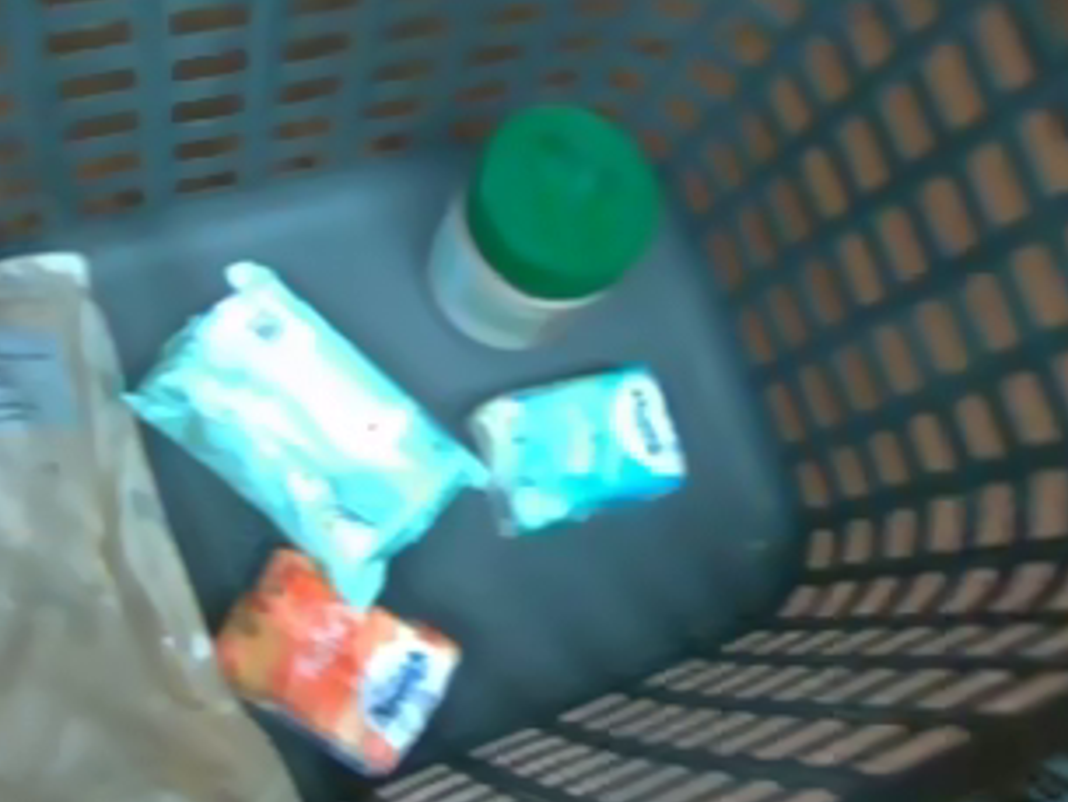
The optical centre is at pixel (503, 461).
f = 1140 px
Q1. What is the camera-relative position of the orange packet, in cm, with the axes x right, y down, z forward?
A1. (-5.7, 7.1, 39.8)

